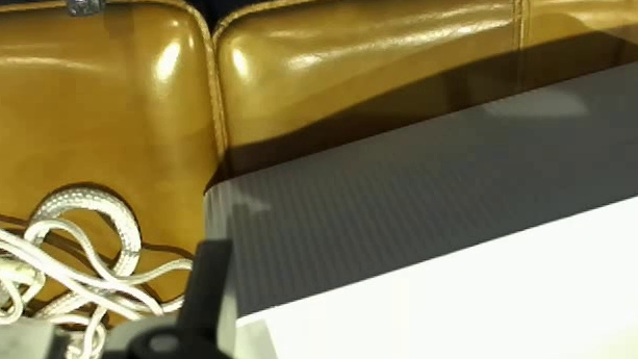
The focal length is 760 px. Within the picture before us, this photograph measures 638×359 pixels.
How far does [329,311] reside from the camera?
617mm

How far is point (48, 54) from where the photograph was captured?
499 mm

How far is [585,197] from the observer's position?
46.2cm

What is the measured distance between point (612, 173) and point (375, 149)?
16.0 cm

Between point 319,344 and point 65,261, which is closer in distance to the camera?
point 65,261

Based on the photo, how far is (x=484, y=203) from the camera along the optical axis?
1.542ft

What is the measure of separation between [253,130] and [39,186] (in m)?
0.159

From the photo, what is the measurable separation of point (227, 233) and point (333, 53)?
0.478ft

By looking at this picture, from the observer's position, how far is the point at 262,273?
1.470ft

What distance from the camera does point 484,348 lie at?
66.5 centimetres

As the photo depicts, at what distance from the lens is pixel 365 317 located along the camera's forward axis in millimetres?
626

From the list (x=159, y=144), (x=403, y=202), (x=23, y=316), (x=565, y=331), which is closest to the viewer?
(x=403, y=202)

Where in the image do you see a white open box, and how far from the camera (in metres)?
[433, 197], 0.484 metres

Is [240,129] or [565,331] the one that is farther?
[565,331]

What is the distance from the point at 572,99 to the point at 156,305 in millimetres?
349

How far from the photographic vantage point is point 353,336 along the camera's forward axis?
2.093ft

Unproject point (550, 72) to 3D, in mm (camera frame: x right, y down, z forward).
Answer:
(175, -81, 582)

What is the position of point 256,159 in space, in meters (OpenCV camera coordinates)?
(-0.046, -0.014, 0.557)
